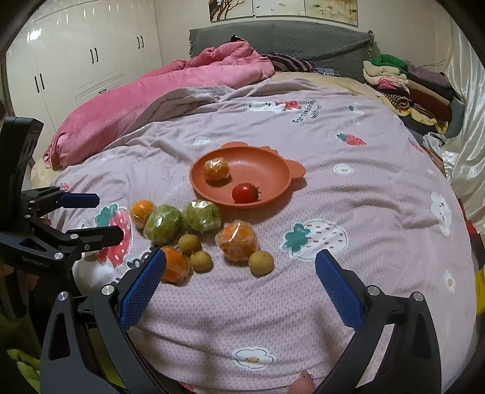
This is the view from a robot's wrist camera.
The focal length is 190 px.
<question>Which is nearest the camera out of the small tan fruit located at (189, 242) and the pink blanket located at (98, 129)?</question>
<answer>the small tan fruit</answer>
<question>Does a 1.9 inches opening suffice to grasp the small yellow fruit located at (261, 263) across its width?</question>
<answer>yes</answer>
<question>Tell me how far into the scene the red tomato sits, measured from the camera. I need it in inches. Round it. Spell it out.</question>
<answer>nine inches</answer>
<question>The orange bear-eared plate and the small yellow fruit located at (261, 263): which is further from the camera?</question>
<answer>the orange bear-eared plate</answer>
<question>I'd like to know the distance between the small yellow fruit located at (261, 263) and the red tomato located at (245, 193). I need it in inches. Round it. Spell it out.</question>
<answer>four inches</answer>
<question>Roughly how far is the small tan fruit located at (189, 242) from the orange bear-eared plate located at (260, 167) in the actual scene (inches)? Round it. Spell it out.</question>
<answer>six inches</answer>
